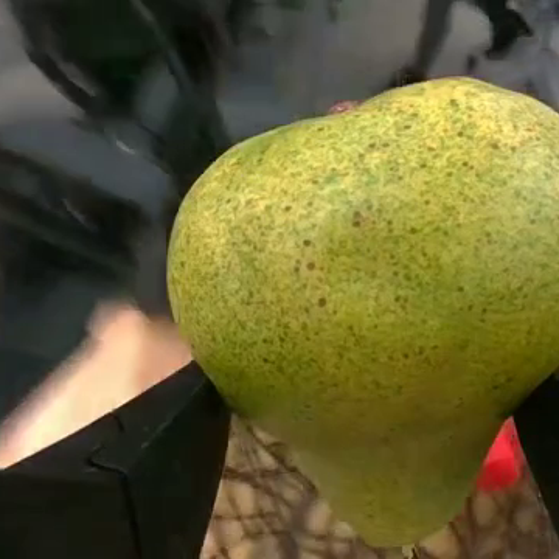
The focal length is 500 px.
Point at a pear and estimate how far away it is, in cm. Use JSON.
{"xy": [393, 280], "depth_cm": 7.2}
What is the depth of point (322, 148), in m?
0.08
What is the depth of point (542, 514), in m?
0.32
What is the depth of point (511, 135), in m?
0.07
